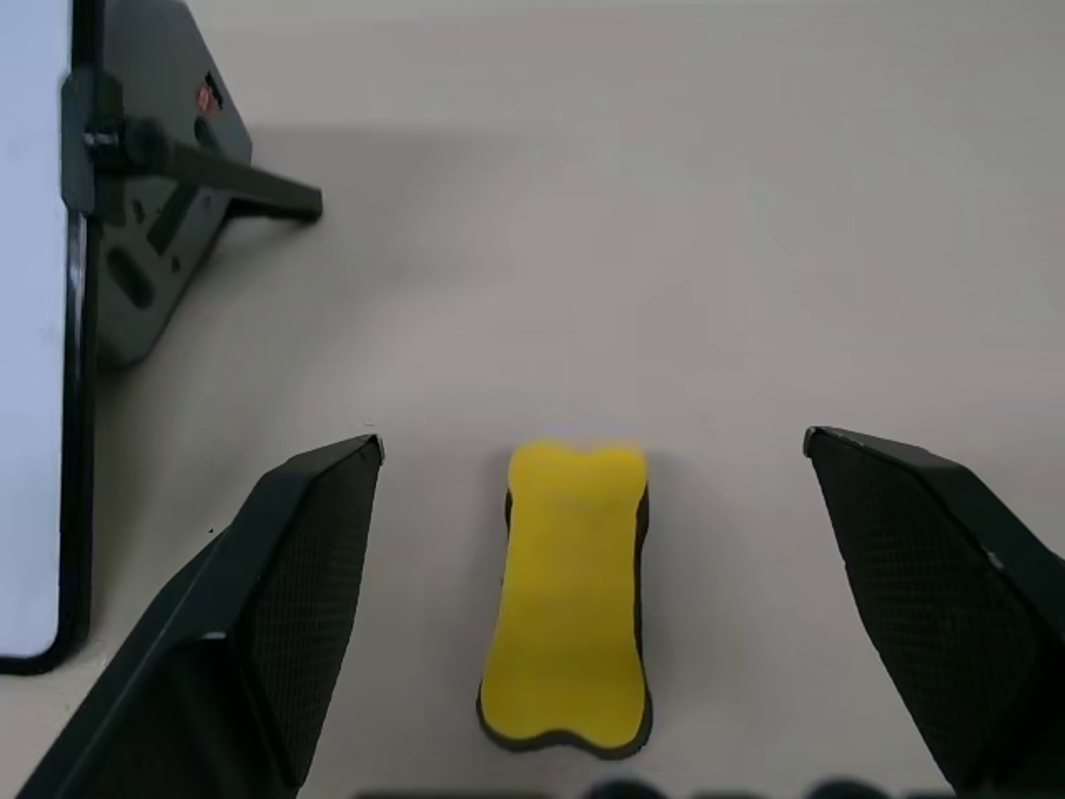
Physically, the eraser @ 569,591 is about 66 mm in length.
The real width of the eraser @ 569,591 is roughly 31 mm.
